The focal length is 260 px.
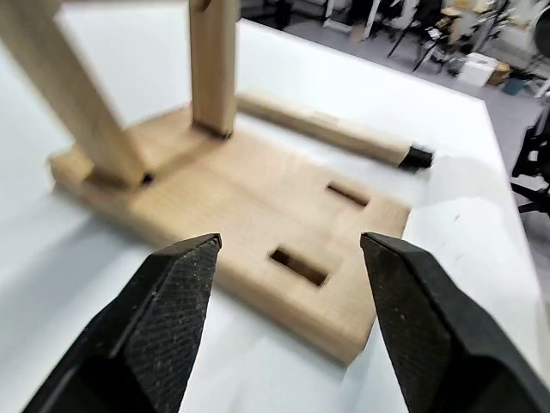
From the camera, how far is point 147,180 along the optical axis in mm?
186

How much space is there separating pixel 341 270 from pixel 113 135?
0.157 m

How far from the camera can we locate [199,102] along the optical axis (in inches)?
9.26

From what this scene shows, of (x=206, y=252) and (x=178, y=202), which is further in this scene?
(x=178, y=202)

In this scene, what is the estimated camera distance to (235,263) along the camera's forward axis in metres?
0.151

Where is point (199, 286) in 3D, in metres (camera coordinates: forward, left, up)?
(0.082, 0.026, -0.020)

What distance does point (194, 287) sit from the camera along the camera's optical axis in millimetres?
78

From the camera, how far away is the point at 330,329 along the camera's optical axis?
0.135m

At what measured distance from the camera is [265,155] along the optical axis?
23.4cm

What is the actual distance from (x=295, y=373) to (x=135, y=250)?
0.422 ft

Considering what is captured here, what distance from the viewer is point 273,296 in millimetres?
144

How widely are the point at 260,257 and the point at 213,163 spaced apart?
99 millimetres

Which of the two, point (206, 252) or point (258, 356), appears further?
point (258, 356)

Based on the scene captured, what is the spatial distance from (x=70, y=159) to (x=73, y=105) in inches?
2.91

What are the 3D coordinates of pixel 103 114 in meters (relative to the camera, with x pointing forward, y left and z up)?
(0.144, 0.099, 0.060)

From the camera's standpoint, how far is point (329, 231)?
0.594ft

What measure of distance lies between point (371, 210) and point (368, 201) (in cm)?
1.1

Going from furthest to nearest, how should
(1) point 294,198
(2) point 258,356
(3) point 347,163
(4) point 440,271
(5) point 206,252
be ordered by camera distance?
(3) point 347,163 > (1) point 294,198 > (2) point 258,356 > (5) point 206,252 > (4) point 440,271

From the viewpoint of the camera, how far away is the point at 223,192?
192 mm

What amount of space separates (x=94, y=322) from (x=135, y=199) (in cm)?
13.8

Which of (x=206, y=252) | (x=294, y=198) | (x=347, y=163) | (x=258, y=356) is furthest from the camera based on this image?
(x=347, y=163)

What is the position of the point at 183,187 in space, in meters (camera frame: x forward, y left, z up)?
(0.188, 0.072, 0.026)

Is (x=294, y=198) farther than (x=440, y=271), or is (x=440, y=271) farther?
(x=294, y=198)
